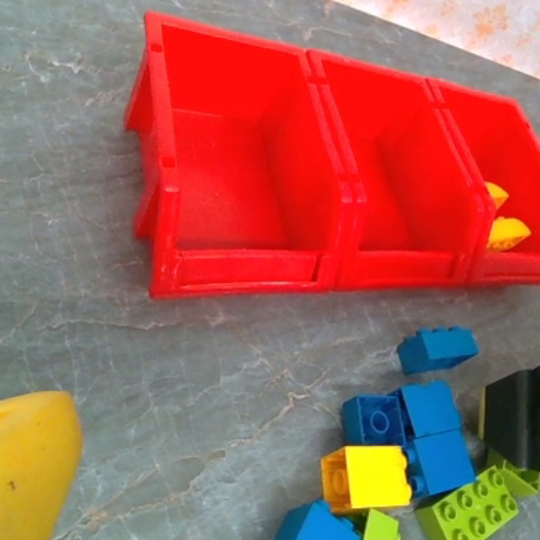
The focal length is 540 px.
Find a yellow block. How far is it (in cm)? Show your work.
Pixel: (363, 477)
Endpoints: (322, 481), (404, 473)
Size in pixels = √((404 − 322)² + (481 − 473)²) = 82 px
Real size ≈ 4.9 cm
Depth = focal length × real size ÷ size in pixels = 540 × 4.9 ÷ 82 = 32.3 cm
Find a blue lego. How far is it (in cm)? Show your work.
Pixel: (434, 348)
Endpoints: (398, 354), (475, 343)
Size in pixels = √((475 − 398)² + (354 − 343)²) = 78 px
Real size ≈ 5.7 cm
Depth = focal length × real size ÷ size in pixels = 540 × 5.7 ÷ 78 = 39.5 cm
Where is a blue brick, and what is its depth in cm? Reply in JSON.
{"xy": [305, 521], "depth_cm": 27.3}
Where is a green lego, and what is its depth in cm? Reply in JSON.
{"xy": [461, 518], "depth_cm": 32.9}
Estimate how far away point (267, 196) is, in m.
0.416
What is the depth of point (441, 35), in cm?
74.4
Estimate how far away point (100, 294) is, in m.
0.317
